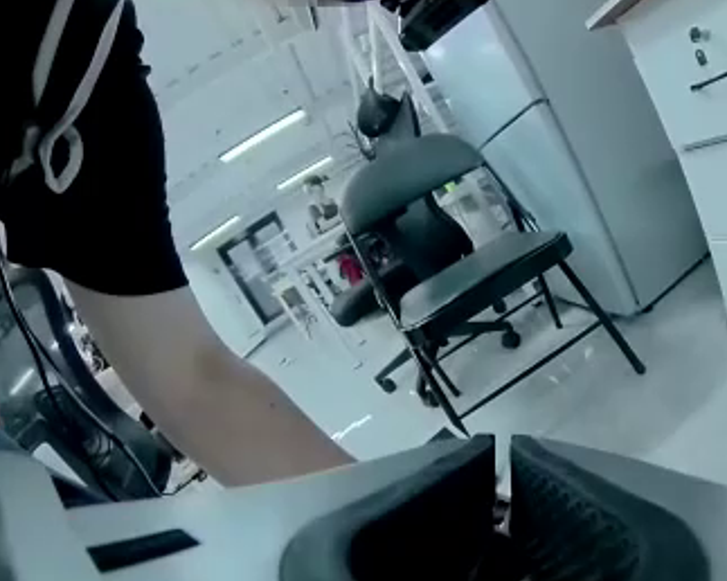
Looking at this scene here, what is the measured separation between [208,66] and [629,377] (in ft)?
13.49

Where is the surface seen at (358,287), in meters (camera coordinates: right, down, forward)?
(-0.016, -0.011, 1.144)

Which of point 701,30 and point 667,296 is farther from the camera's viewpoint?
point 667,296

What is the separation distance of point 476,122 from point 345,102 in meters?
4.62

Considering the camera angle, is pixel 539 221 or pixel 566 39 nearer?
pixel 566 39

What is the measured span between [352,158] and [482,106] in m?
5.01

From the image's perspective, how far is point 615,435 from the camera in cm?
52.4

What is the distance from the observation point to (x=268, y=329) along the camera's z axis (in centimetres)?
595.1

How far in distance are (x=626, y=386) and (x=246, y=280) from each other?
19.135 feet

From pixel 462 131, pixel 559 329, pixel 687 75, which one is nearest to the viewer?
pixel 687 75

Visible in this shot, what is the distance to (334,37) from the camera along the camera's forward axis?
3.57 m

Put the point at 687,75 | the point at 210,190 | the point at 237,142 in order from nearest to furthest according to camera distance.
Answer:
1. the point at 687,75
2. the point at 237,142
3. the point at 210,190

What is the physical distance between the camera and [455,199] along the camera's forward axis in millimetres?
1569

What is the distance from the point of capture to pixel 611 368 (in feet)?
2.25

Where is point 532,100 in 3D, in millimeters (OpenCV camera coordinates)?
(376, -470, 676)

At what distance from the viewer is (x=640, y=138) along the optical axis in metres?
0.67

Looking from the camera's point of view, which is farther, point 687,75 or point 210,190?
point 210,190

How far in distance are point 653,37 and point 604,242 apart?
1.779ft

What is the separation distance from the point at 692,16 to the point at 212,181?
605.4 centimetres

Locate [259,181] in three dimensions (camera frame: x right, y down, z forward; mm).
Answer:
(-1702, -1682, 5542)

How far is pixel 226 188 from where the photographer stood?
5.49 m

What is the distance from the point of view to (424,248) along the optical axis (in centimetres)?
122.1

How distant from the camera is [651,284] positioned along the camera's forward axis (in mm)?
729
